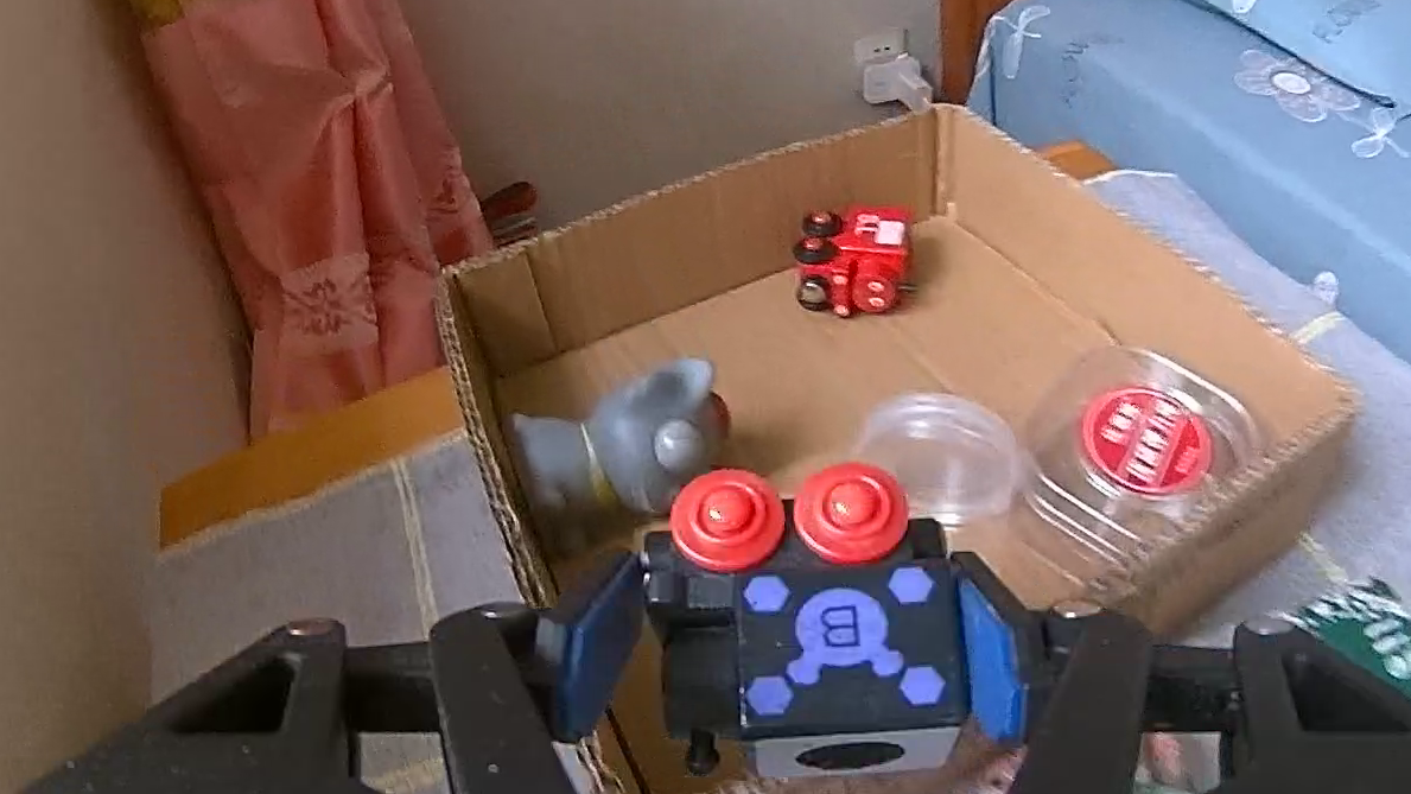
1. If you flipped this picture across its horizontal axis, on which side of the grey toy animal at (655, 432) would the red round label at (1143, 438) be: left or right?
right
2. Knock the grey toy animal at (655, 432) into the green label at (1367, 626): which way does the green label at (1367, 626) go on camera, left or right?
right
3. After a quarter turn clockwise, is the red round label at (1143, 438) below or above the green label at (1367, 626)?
above
